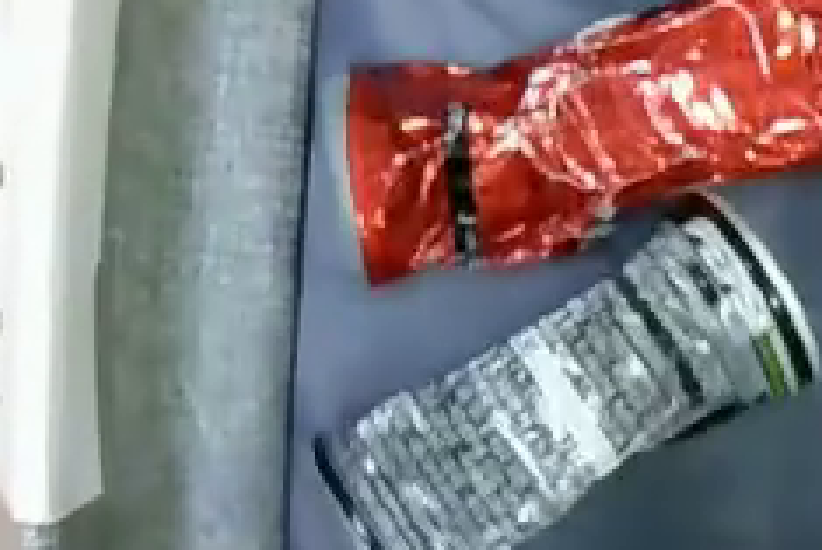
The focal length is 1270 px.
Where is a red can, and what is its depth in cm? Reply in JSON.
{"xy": [620, 117], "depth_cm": 27.4}
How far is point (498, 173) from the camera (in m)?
0.275
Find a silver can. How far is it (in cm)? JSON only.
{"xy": [568, 404], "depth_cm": 27.0}
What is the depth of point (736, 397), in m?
0.275
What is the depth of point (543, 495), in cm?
27.1
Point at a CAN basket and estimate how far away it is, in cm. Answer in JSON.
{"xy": [180, 187], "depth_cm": 28.3}
